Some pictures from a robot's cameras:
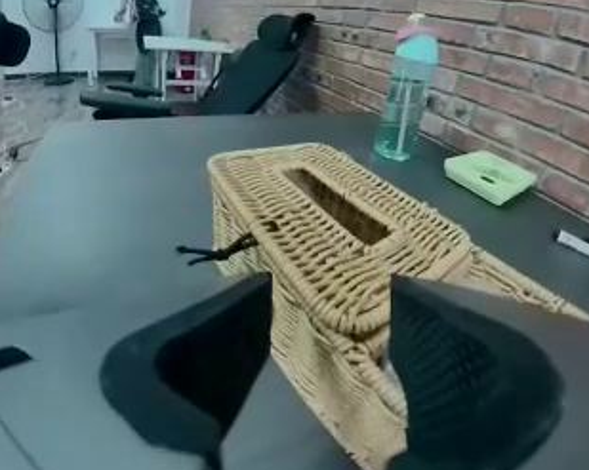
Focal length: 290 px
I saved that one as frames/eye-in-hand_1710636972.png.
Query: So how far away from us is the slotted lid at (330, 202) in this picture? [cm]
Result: About 23.5 cm.
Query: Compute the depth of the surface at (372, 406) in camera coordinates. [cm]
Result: About 13.1 cm.
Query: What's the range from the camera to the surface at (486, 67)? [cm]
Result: About 45.9 cm.
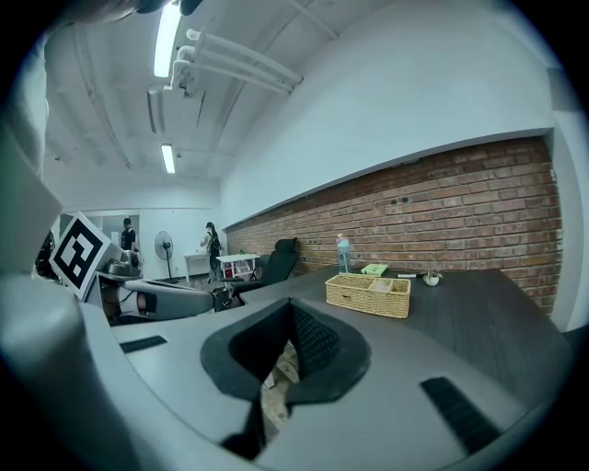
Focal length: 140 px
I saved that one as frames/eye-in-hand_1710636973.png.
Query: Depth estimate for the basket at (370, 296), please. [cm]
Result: About 41.1 cm.
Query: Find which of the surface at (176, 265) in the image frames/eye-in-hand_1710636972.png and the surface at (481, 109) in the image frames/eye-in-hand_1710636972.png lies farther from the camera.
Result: The surface at (481, 109) in the image frames/eye-in-hand_1710636972.png.
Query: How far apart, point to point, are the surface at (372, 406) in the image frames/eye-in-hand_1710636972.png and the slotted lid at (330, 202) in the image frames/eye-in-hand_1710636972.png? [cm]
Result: About 14.9 cm.
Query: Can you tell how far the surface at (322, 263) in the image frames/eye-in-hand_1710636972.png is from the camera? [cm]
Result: About 16.3 cm.
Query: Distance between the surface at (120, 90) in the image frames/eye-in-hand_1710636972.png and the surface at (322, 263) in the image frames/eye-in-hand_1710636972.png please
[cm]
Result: About 131.8 cm.
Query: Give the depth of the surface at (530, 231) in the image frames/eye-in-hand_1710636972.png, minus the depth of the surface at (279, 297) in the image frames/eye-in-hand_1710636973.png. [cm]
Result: -27.6 cm.
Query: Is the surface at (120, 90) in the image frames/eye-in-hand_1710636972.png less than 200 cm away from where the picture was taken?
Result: Yes.
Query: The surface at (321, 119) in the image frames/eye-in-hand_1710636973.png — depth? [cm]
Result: About 101.6 cm.
